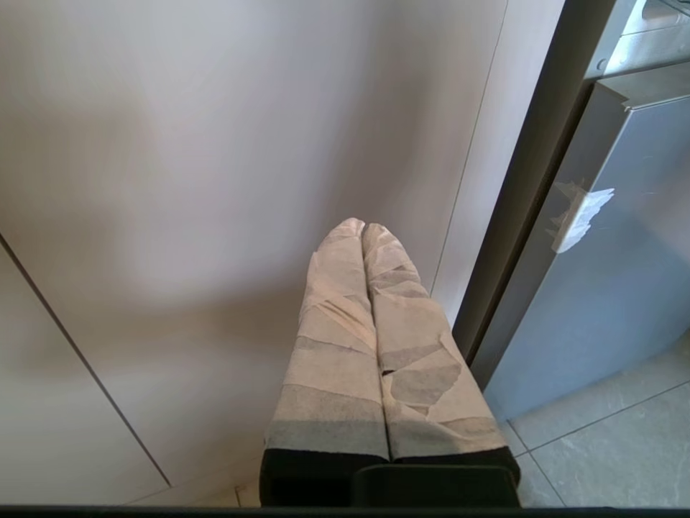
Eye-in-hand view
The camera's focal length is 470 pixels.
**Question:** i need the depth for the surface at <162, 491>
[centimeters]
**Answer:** 83.8

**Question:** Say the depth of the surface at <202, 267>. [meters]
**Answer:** 0.487

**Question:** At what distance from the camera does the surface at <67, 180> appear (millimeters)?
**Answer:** 361

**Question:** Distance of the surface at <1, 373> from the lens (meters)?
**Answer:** 0.474

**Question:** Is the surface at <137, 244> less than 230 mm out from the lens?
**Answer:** no

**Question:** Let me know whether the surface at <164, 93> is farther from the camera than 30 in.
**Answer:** no

